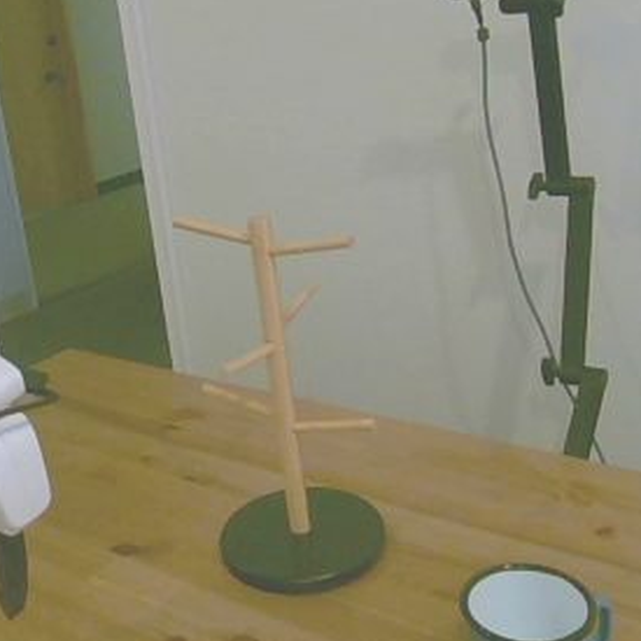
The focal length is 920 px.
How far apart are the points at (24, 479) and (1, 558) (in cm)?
8.3
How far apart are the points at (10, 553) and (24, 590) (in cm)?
4.3
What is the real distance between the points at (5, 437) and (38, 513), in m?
0.058
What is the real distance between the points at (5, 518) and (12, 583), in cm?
9.4
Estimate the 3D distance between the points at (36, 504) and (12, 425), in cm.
5.4
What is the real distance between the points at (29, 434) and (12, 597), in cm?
14.4
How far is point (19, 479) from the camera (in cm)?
58.3
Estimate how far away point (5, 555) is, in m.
0.634
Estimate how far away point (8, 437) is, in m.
0.582
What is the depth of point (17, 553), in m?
0.643
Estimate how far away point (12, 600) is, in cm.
65.3
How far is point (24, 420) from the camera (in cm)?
59.5
